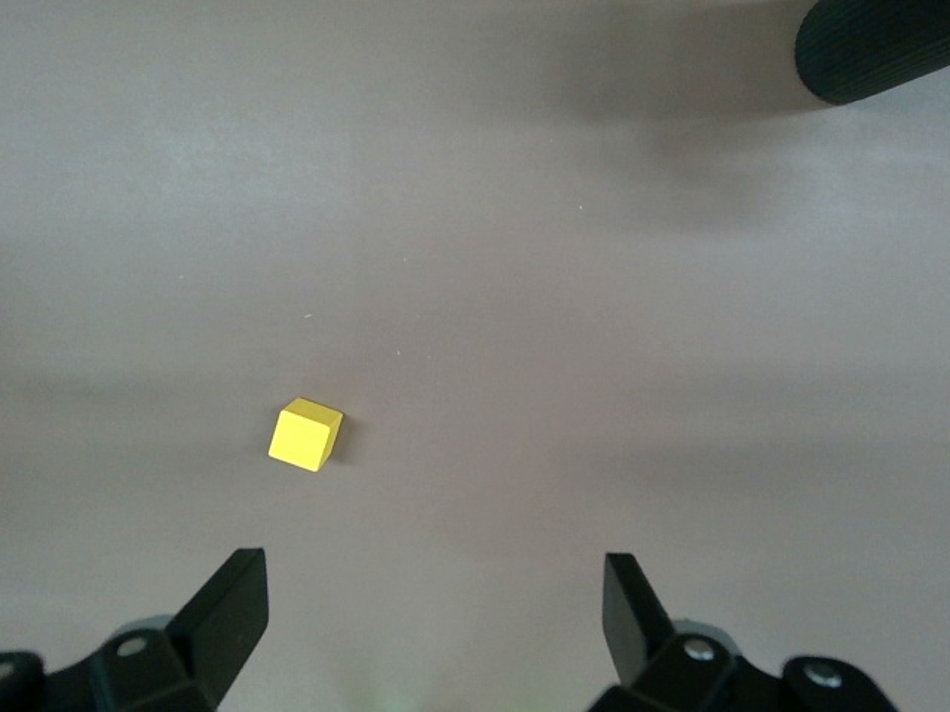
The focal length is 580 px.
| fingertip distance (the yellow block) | 404 millimetres |
